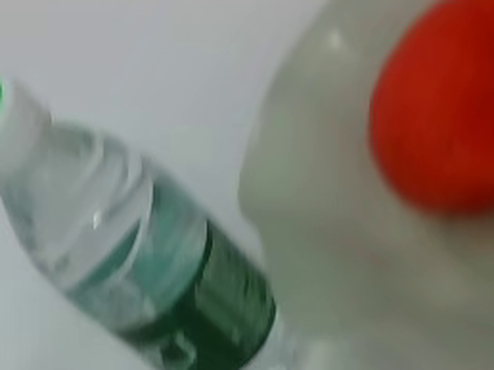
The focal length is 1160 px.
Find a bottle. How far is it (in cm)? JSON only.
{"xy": [136, 255], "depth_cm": 41.0}
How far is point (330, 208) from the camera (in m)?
0.47
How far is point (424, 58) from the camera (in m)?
0.42
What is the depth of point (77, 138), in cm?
39.7
